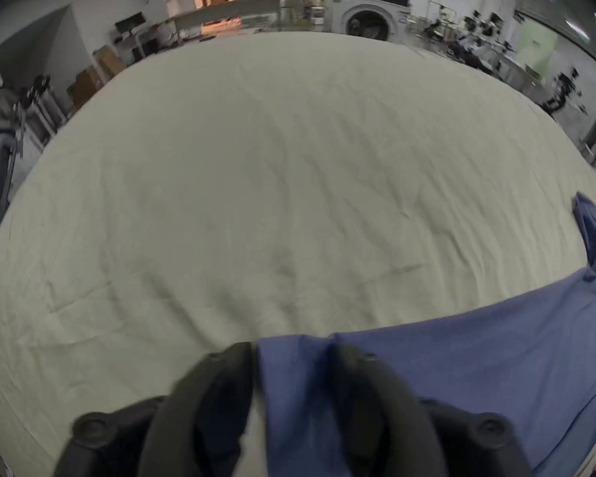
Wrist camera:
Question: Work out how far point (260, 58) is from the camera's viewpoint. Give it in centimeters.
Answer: approximately 31.8 cm

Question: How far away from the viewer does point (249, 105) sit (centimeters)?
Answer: approximately 27.1 cm

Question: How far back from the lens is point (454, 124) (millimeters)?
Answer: approximately 288 mm

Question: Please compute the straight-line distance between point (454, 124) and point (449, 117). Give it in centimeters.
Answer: approximately 1.7 cm

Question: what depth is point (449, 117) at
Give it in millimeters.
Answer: approximately 290 mm

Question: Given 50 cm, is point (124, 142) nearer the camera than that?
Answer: yes

